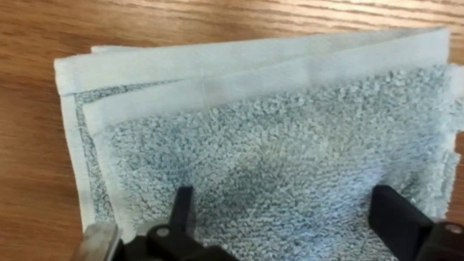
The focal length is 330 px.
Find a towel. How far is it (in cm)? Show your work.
Position in the image: (265, 139)
Opposite edges: (74, 171), (455, 150)
Span in the image = sqrt((455 - 74)^2 + (171 - 150)^2) = 382 px
Actual span: about 18.9 cm
Depth = focal length * actual span / span in the image = 330 * 18.9 / 382 = 16.3 cm
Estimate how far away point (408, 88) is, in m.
0.152
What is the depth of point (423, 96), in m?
0.152
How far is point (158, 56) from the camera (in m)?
0.155
